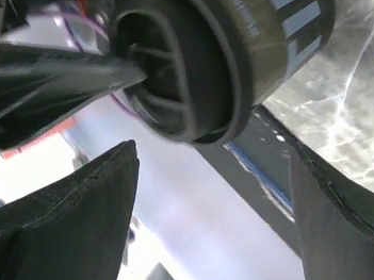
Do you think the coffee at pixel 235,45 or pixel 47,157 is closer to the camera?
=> The coffee at pixel 235,45 is the nearer one.
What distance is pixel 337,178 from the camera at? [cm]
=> Roughly 10.6 centimetres.
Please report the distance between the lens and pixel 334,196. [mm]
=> Somewhere near 94 millimetres.
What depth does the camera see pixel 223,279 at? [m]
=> It's 0.611 metres away.
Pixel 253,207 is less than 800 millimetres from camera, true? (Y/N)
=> Y.
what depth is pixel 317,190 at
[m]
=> Depth: 0.101 metres.
